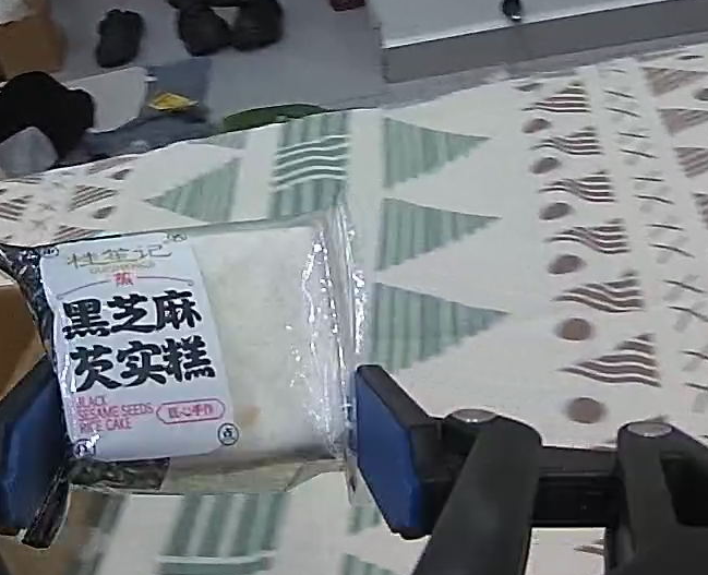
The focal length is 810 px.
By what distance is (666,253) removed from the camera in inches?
16.13

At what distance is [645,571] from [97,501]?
0.35 m

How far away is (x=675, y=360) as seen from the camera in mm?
362

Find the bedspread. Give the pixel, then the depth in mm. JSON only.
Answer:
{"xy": [681, 226], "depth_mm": 420}

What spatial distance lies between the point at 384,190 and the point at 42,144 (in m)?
1.02

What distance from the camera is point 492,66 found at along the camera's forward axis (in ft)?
4.99

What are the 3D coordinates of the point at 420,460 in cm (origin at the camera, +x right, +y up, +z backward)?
(0.9, -2.2, -10.3)

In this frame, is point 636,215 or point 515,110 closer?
point 636,215

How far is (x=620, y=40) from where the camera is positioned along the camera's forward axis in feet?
4.84

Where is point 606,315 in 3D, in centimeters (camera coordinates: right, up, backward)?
(12.6, -1.6, -39.2)

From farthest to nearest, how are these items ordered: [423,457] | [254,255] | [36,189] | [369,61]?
[369,61], [36,189], [254,255], [423,457]

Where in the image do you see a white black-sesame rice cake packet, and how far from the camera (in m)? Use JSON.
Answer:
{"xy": [179, 340], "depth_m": 0.119}

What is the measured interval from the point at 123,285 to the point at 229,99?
160.6 cm

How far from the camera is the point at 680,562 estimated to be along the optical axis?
6.6 centimetres

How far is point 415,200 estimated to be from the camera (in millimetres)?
501

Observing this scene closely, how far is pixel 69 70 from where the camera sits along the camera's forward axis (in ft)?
6.46

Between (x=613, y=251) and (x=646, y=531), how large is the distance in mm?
366

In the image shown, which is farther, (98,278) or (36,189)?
(36,189)

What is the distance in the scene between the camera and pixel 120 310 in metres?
0.12
